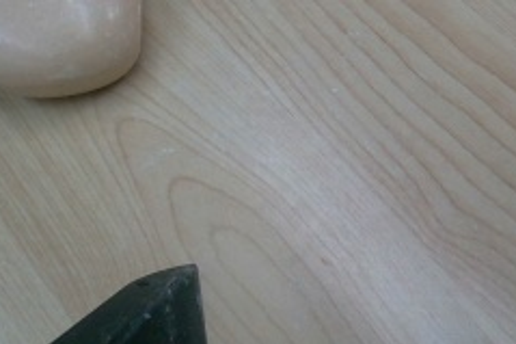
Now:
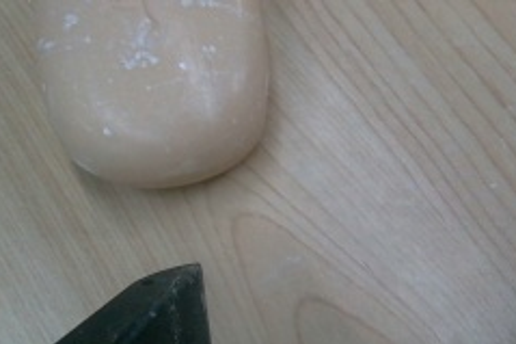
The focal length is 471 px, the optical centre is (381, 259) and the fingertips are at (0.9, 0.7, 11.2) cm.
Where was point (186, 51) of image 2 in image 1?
out of view
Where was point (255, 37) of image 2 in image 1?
out of view
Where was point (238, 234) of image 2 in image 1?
[121, 134]
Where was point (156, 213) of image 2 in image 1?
[51, 121]
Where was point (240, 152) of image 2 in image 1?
[117, 64]
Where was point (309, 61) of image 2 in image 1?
[183, 4]
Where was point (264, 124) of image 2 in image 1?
[140, 47]
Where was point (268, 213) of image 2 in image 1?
[148, 117]
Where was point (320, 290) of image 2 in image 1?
[190, 172]
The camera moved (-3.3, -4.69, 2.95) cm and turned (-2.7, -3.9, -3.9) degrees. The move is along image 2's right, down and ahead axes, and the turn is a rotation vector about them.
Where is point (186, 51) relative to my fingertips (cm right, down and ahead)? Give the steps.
Same point in image 1: out of view, so can't triangulate
Depth by eye: about 11.2 cm
Right of the camera = (x - centre x) * depth / focal length = (186 - 381) * 11.2 / 471 = -4.6 cm
Down from the camera = (y - centre y) * depth / focal length = (51 - 259) * 11.2 / 471 = -4.9 cm
From the fingertips = (right, down, depth) - fingertips = (-4.6, -4.9, 11.2) - (0.9, 0.7, 11.2) = (-5.5, -5.6, 0.0) cm
Would closing now pinch that exact spot? no
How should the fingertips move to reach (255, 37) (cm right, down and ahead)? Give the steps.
Same point in image 1: out of view, so can't triangulate
Depth by eye: about 12.3 cm
Right of the camera = (x - centre x) * depth / focal length = (255 - 381) * 12.3 / 471 = -3.3 cm
Down from the camera = (y - centre y) * depth / focal length = (37 - 259) * 12.3 / 471 = -5.8 cm
From the fingertips = (right, down, depth) - fingertips = (-3.3, -5.8, 12.3) - (0.9, 0.7, 11.2) = (-4.2, -6.5, 1.1) cm
Would closing now pinch that exact spot? no
